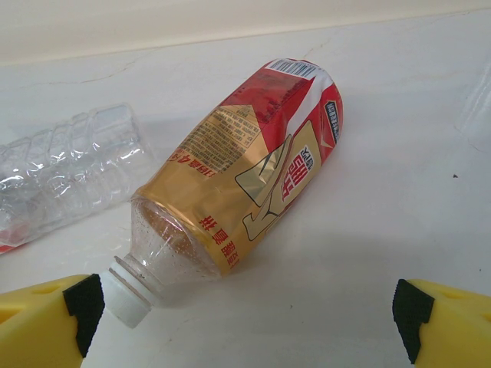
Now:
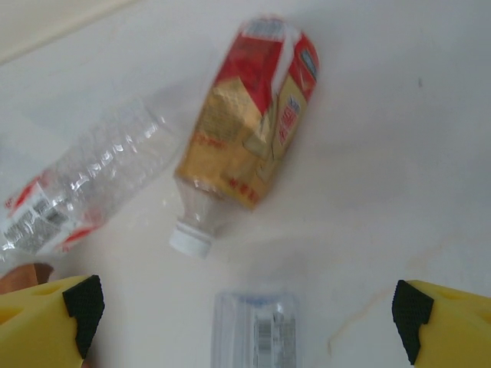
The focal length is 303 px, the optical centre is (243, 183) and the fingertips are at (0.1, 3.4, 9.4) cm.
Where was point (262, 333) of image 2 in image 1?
out of view
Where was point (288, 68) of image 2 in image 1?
[310, 113]
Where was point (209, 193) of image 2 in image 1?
[171, 228]
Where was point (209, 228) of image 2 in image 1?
[154, 283]
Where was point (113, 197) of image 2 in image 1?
[49, 216]
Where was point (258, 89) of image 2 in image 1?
[270, 121]
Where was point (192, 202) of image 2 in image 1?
[143, 237]
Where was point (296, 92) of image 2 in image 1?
[313, 143]
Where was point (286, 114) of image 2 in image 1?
[296, 163]
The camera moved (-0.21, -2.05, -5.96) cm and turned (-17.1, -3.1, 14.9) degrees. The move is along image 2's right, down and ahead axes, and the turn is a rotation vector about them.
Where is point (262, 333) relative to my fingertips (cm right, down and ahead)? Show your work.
Same point in image 1: out of view, so can't triangulate
Depth by eye ≈ 16.8 cm
Right of the camera = (x − centre x) × depth / focal length = (262 − 243) × 16.8 / 303 = 1.1 cm
Down from the camera = (y − centre y) × depth / focal length = (333 − 183) × 16.8 / 303 = 8.3 cm
From the fingertips = (right, down, depth) − fingertips = (1.1, 8.3, 16.8) − (0.1, 3.4, 9.4) = (1.0, 4.9, 7.4) cm
Would closing now pinch that exact spot? no
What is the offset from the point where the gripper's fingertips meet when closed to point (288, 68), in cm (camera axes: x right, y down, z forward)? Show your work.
Same point in image 1: (310, 113)
Lens distortion: small
Without the rotation = (310, 113) rotated by (17.1, 3.1, -14.9) degrees = (301, -14)
Shift in y = -14 − 68 = -82 px
Pixels from centre = -14 − 183 = -197 px
Depth = (focal length × move down − pixels from centre × move ahead) / shift = (303 × (-2.05) − (-197) × (-5.96)) / (-82) = (-621.15 − 1174.12) / (-82) = -1795.27 / (-82) = 21.9 cm
Right of the camera = (x − centre x) × depth / focal length = (288 − 243) × 21.9 / 303 = 3.3 cm
Down from the camera = (y − centre y) × depth / focal length = (68 − 183) × 21.9 / 303 = -8.3 cm
From the fingertips = (right, down, depth) − fingertips = (3.3, -8.3, 21.9) − (0.1, 3.4, 9.4) = (3.2, -11.7, 12.5) cm
Would closing now pinch that exact spot? no
